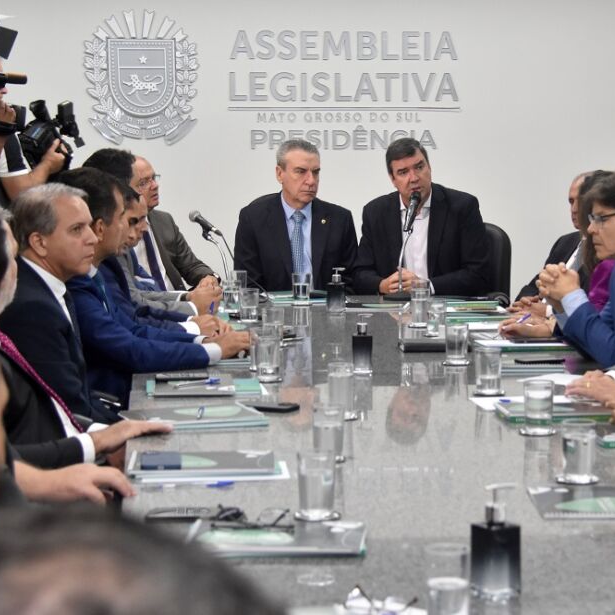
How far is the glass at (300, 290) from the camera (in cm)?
702.3
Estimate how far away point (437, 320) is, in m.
6.278
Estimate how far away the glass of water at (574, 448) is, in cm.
371.5
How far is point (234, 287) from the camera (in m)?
6.945
